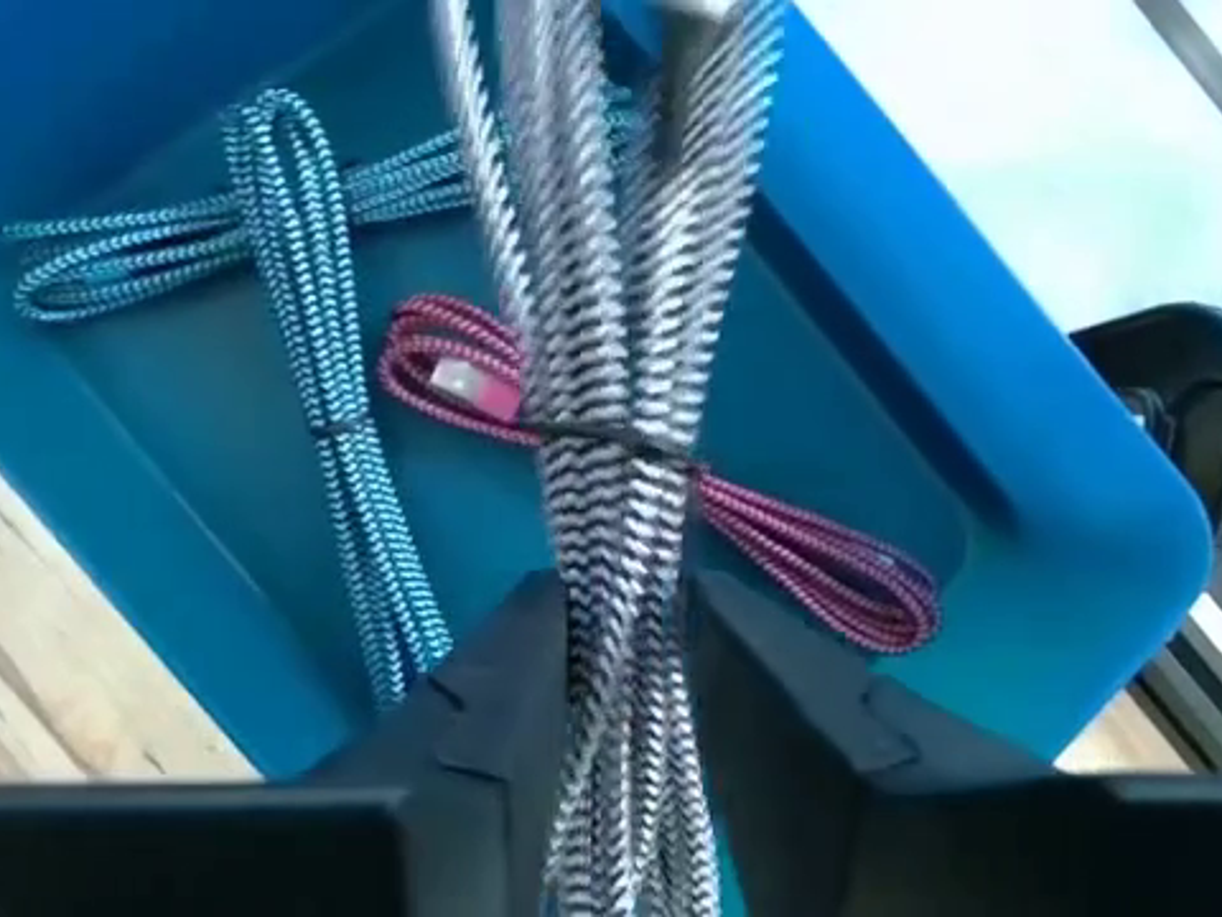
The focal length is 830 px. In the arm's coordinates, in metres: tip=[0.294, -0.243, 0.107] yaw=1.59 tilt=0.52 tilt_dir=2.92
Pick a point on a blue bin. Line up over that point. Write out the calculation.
Blue bin: pixel (915, 411)
Where the gripper would land: (636, 599)
Error right in the image ≈ 0.105 m
Error up in the image ≈ 0.050 m
Image right, in the arm's axes = (cos(yaw), sin(yaw)) = (cos(1.59), sin(1.59)) = (-0.019, 1.000)
Image up, in the arm's axes = (-sin(yaw), cos(yaw)) = (-1.000, -0.019)
Move = error right × image right + error up × image up = 0.105 × (-0.019, 1.000) + 0.050 × (-1.000, -0.019) = (-0.052, 0.104) m
Target = tip + move = (0.294, -0.243) + (-0.052, 0.104) = (0.242, -0.139) m
Distance to move = √((-0.052)² + 0.104²) = 0.116 m
Lined up to begin with (within 0.02 m)? 0.116 ≥ 0.02, so no
